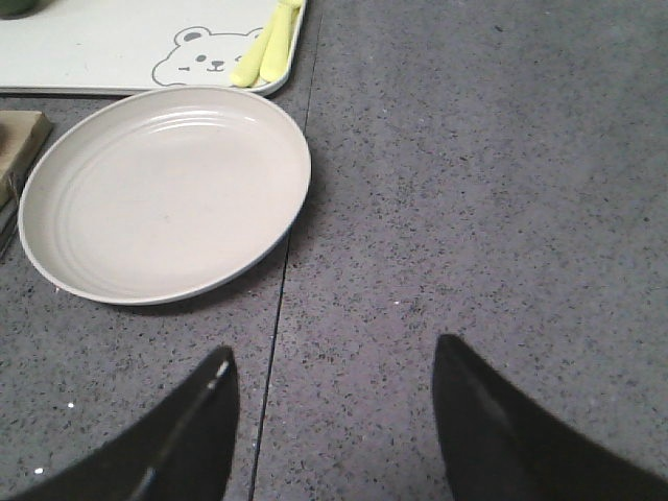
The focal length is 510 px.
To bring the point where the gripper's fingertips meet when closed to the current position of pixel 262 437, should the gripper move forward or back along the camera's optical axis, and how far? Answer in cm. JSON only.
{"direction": "forward", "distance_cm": 14.7}

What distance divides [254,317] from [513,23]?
14.30 inches

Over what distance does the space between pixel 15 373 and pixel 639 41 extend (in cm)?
52.8

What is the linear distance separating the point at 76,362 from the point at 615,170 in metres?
0.366

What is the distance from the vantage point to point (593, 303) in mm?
294

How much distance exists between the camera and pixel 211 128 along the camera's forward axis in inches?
16.34

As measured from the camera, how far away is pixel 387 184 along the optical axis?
0.364m

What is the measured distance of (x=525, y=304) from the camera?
11.69 inches

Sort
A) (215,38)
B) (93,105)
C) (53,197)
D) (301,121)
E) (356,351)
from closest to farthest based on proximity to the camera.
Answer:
(356,351) → (53,197) → (301,121) → (93,105) → (215,38)

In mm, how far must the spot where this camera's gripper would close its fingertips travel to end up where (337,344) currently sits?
176

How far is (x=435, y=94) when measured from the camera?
1.381ft

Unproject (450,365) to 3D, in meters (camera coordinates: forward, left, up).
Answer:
(0.101, -0.022, -0.025)

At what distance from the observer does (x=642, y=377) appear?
265 mm

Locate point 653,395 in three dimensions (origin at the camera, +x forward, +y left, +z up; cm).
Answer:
(26.0, -15.9, -7.8)

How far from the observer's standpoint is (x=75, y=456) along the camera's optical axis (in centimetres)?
26.7

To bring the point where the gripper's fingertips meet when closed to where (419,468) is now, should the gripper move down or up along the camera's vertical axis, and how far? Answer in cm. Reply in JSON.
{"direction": "down", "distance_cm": 7.8}

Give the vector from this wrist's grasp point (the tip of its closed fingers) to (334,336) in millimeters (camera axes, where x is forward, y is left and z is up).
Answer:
(177, 2, -24)

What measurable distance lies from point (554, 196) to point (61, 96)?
1.396 feet

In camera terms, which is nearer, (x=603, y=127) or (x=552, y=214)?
(x=552, y=214)

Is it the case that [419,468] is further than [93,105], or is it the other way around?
[93,105]

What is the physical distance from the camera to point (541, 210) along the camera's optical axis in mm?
338

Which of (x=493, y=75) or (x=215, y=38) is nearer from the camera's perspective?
(x=493, y=75)

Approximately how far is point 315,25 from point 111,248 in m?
0.294

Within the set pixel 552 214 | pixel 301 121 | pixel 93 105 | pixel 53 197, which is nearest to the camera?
pixel 552 214

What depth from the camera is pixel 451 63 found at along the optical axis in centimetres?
44.4

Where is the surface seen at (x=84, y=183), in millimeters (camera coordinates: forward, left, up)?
(386, 190, 42)

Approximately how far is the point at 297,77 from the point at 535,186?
225mm
